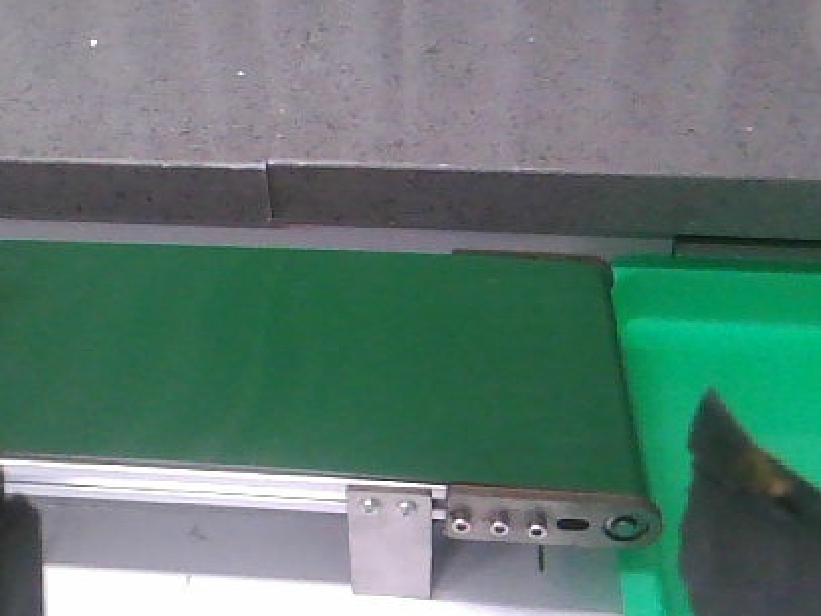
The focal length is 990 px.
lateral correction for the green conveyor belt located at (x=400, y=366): 0.025 meters to the right
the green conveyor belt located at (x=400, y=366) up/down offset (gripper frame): 0.134 meters down
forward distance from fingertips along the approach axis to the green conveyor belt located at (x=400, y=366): 0.297 meters
